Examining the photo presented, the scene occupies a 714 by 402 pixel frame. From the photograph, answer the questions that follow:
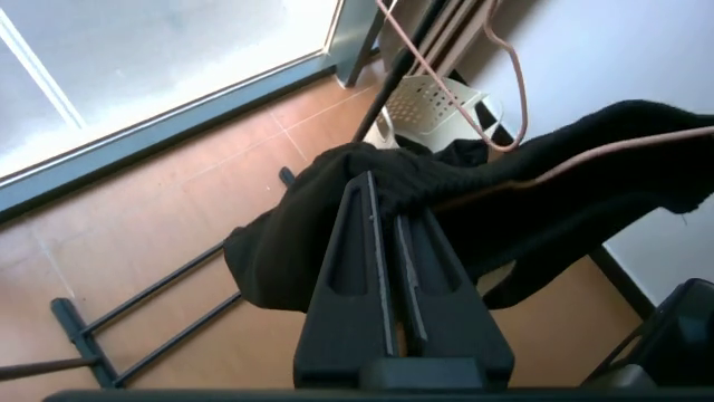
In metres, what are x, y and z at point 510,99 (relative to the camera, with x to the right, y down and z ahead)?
(0.655, -0.419, 1.504)

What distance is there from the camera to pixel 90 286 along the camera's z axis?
1038mm

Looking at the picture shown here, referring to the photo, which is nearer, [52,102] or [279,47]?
[52,102]

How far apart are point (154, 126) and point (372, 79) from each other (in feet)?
2.915

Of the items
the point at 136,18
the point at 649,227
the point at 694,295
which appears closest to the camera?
the point at 694,295

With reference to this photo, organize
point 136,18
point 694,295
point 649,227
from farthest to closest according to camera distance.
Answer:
point 649,227 > point 136,18 > point 694,295

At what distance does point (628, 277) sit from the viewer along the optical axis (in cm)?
151.4

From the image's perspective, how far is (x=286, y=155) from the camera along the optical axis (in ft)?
4.430

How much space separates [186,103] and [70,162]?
39.3cm

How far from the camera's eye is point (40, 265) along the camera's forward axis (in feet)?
3.372

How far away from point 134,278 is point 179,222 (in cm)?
20.6

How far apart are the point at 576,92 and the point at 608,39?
200 millimetres

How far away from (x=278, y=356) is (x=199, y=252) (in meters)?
0.407

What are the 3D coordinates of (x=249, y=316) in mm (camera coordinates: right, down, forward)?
(-321, 358, 1116)

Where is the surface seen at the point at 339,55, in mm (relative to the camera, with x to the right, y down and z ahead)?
(-56, -599, 1493)

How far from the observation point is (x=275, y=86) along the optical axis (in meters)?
1.391

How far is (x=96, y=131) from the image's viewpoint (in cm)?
112.5

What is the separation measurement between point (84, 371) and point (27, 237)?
0.425 meters

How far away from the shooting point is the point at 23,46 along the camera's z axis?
801mm

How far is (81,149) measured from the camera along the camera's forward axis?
1.111 metres

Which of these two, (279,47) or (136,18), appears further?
(279,47)

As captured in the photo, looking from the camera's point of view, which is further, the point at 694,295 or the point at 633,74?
the point at 633,74

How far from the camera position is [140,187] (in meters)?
1.170
